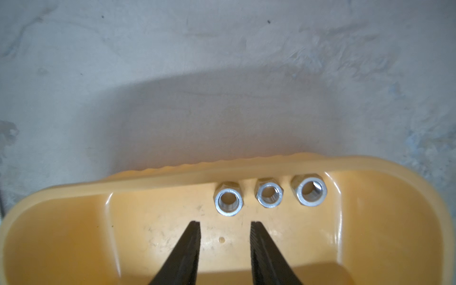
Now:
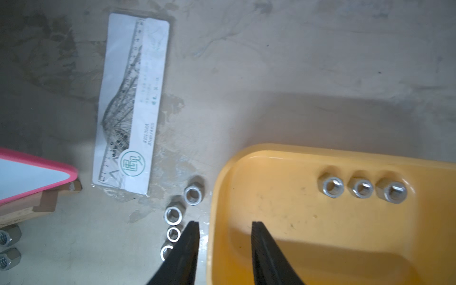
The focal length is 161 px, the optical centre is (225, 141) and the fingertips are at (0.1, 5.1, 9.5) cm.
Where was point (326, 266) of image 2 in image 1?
out of view
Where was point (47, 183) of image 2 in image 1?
out of view
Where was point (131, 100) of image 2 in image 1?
out of view
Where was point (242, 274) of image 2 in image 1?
out of view
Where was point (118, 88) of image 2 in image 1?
out of view
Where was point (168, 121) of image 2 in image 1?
[4, 156]
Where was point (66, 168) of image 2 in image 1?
out of view
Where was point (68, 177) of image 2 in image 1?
out of view
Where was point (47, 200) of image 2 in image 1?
out of view
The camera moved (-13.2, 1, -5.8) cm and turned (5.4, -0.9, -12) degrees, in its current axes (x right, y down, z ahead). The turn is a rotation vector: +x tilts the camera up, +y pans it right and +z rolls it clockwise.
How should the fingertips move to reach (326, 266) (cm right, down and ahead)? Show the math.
Same point in image 1: out of view, so can't triangulate
Depth by eye ≈ 20.1 cm
Right of the camera ≈ 12.8 cm
Down from the camera ≈ 14.6 cm
Offset = (right, down, depth) - fingertips = (12.8, 14.6, 20.1) - (0.1, 5.1, 9.5) = (12.7, 9.5, 10.6) cm
Between the fingers? no
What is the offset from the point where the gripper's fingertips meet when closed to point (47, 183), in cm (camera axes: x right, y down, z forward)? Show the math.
Same point in image 1: out of view, so can't triangulate
Depth by eye ≈ 16.8 cm
Right of the camera ≈ -18.7 cm
Down from the camera ≈ 4.2 cm
Offset = (right, down, depth) - fingertips = (-18.7, 4.2, 16.8) - (0.1, 5.1, 9.5) = (-18.8, -0.9, 7.3) cm
Between the fingers? no
